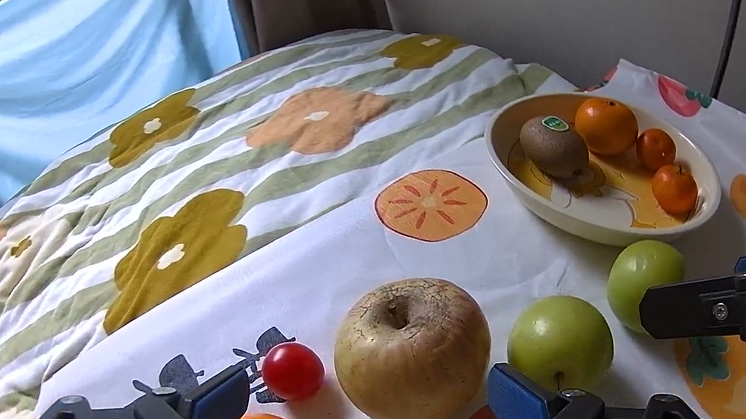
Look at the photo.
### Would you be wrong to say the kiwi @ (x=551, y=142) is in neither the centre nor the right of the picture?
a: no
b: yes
b

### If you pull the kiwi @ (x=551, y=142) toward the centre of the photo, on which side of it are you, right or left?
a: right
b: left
b

